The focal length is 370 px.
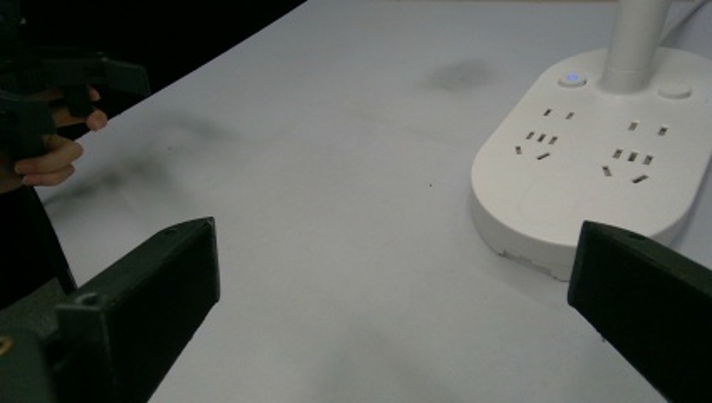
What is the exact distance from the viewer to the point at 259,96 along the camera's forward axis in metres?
0.427

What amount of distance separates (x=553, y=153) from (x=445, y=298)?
96mm

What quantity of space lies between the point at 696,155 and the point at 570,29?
213mm

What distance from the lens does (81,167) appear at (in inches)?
17.04

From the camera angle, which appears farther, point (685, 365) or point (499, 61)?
point (499, 61)

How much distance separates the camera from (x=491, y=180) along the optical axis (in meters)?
0.195

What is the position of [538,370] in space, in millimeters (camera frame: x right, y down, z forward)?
(77, 71, 153)

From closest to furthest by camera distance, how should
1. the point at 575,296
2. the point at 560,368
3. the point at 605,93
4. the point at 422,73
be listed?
the point at 575,296
the point at 560,368
the point at 605,93
the point at 422,73

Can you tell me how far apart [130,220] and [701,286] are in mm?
370

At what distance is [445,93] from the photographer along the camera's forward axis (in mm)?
317

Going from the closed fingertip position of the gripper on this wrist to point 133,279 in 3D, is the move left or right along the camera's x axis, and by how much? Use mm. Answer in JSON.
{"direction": "left", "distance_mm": 48}

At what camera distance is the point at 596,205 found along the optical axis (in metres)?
0.165

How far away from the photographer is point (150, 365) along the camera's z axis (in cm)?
6.4

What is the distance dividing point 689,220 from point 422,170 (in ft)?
0.477

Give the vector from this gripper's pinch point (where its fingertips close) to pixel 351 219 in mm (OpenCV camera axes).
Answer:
(-11, 5, 133)

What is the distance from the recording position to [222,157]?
0.354m

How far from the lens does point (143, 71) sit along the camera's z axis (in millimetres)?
310

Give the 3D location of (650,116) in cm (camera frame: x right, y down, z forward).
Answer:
(15.7, -4.5, 19.3)

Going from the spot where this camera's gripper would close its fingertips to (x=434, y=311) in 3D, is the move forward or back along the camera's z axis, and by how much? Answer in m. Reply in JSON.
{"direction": "forward", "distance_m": 0.072}

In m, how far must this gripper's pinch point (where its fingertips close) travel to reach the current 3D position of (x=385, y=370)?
0.095

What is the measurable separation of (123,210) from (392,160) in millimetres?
256

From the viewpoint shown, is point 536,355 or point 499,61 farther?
point 499,61

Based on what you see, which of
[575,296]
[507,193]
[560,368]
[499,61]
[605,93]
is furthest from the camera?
[499,61]

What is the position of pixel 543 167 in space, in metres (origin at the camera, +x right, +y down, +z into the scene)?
(0.098, -0.018, 0.190)

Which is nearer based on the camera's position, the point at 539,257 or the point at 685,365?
the point at 685,365

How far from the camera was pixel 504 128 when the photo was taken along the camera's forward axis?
22.0 cm

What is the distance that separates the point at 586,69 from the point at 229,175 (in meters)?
0.287
